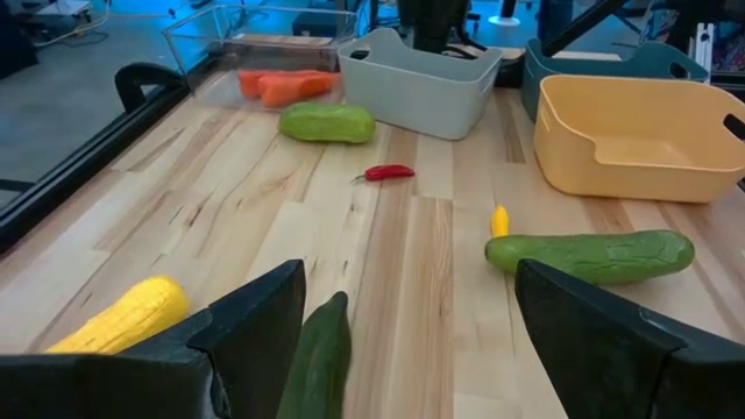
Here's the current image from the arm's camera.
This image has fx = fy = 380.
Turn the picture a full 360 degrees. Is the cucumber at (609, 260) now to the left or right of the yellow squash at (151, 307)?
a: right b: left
a: right

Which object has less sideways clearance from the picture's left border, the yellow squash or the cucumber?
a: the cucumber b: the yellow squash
b: the yellow squash

